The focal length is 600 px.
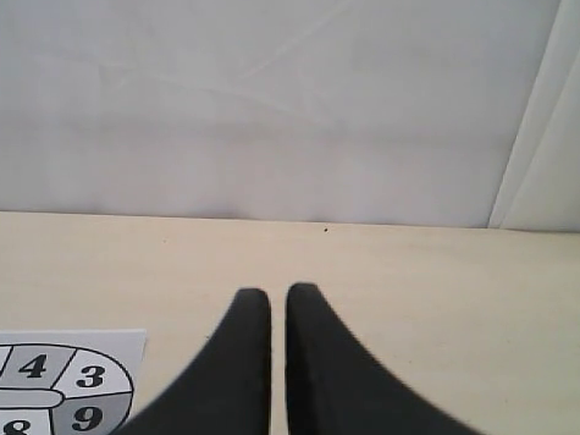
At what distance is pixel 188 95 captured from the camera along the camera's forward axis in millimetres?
664

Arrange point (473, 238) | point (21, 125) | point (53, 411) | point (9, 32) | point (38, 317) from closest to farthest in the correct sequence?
point (53, 411) < point (38, 317) < point (9, 32) < point (21, 125) < point (473, 238)

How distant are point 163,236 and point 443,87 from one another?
0.355 m

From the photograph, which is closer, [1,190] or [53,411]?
[53,411]

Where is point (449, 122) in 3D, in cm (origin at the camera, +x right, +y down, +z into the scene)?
(18.2, -10.9, 69.8)

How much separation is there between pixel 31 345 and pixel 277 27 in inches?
15.58

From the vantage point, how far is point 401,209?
74.3 centimetres

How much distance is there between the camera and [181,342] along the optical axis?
0.500 m

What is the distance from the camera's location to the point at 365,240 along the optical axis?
0.698 metres

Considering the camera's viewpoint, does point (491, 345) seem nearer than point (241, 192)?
Yes

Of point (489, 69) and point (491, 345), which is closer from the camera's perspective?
point (491, 345)

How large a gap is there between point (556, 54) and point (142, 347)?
1.706ft

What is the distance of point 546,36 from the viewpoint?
660 millimetres

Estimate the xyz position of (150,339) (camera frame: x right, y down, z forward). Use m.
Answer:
(-0.116, 0.101, 0.500)

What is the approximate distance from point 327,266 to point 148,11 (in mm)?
329

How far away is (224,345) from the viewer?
91 millimetres

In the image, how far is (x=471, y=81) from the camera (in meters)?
0.678

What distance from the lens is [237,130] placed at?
68.6 centimetres

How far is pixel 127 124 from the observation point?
2.211 ft

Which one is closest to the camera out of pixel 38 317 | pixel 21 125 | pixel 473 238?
pixel 38 317

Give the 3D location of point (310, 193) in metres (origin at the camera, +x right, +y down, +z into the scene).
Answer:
(0.025, -0.029, 0.726)

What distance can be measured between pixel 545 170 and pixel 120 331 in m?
0.510

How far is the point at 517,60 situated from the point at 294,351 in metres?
0.653
